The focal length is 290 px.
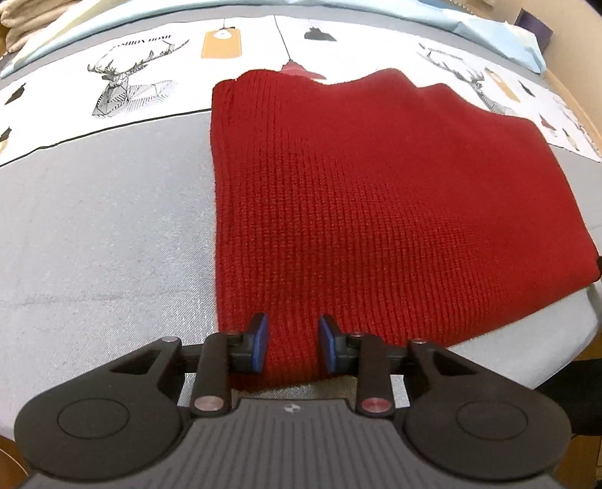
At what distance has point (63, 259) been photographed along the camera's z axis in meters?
0.189

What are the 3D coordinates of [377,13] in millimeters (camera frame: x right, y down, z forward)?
(200, -596, 531)

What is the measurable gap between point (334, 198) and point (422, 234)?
0.067 meters

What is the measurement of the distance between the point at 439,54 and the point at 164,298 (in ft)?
2.192

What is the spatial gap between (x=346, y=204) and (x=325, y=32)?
43.0 centimetres

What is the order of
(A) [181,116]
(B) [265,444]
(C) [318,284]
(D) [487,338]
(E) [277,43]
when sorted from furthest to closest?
(E) [277,43] > (A) [181,116] > (D) [487,338] > (C) [318,284] > (B) [265,444]

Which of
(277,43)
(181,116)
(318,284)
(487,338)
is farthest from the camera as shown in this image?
(277,43)

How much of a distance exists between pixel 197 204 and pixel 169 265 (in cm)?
5.8

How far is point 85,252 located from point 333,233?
0.208m

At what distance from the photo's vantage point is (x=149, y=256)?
7.99 inches

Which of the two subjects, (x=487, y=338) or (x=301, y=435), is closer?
(x=301, y=435)

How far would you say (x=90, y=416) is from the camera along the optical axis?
0.043 metres

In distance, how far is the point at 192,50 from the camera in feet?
1.119

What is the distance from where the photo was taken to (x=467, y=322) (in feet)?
0.567

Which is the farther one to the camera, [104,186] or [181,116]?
[181,116]

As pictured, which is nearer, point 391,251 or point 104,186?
point 391,251

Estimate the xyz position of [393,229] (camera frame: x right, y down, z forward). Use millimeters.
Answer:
(61, -10, 183)

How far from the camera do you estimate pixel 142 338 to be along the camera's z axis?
17.6 cm

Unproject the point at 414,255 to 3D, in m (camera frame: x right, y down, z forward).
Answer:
(0.076, 0.007, 0.180)

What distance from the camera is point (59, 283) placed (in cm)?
17.9

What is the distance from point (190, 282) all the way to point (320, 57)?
0.370 m

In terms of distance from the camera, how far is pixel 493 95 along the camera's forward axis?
427 mm

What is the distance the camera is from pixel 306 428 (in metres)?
0.052
